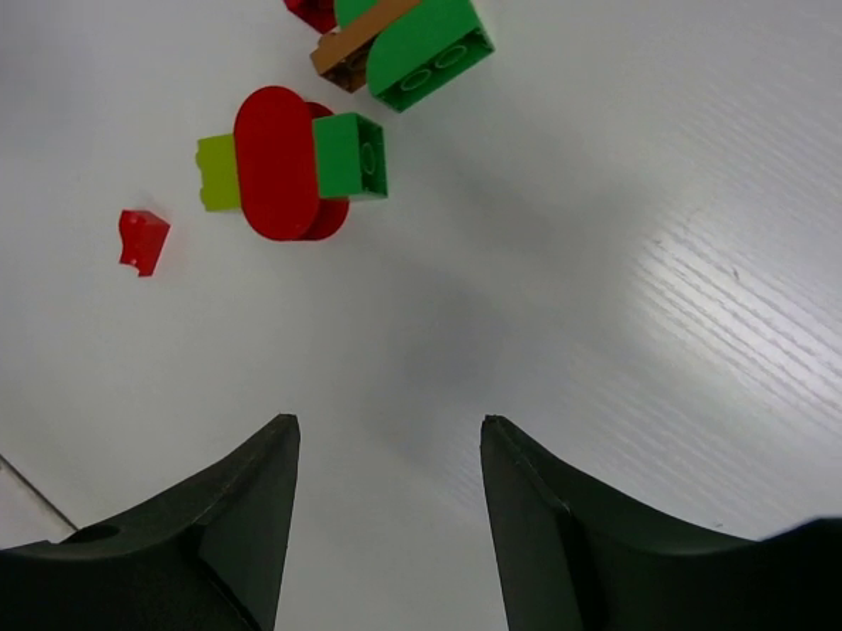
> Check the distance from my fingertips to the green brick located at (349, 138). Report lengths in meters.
0.13 m
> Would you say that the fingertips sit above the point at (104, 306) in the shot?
no
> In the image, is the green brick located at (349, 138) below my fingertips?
no
